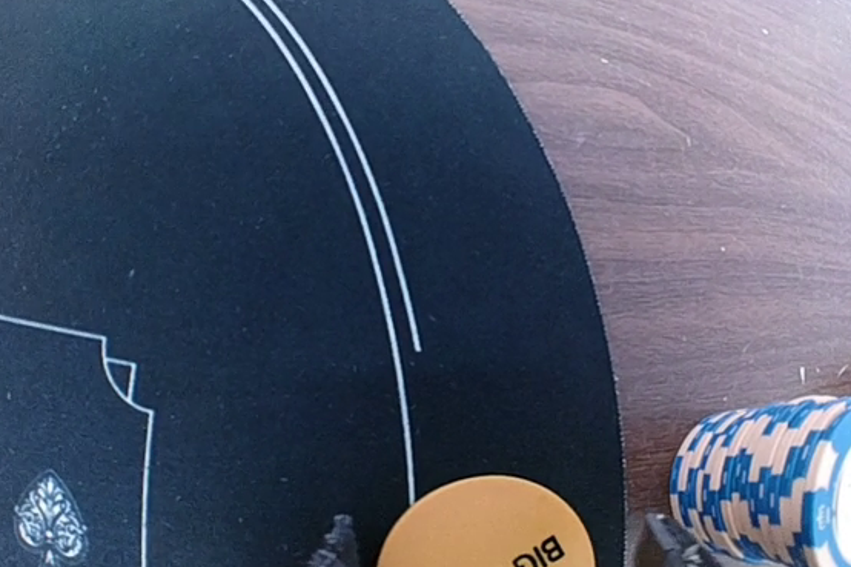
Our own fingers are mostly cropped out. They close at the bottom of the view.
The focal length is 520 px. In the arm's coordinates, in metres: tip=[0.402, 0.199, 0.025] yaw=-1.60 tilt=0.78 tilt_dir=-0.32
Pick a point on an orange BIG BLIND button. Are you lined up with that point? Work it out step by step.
Orange BIG BLIND button: at (487, 561)
Going straight down, the gripper lands at: (492, 542)
Offset right in the image: about -0.001 m
Offset up in the image: about -0.004 m
Image right, in the arm's axes = (cos(yaw), sin(yaw)) = (cos(-1.60), sin(-1.60)) = (-0.029, -1.000)
Image up, in the arm's axes = (-sin(yaw), cos(yaw)) = (1.000, -0.029)
Move = offset right * image right + offset up * image up = -0.001 * (-0.029, -1.000) + (-0.004) * (1.000, -0.029) = (-0.004, 0.001) m
Goal = tip + move = (0.402, 0.199) + (-0.004, 0.001) = (0.398, 0.200) m
Distance to move = sqrt((-0.004)^2 + 0.001^2) = 0.004 m
Lined up (within 0.02 m)? 0.004 < 0.02, so yes
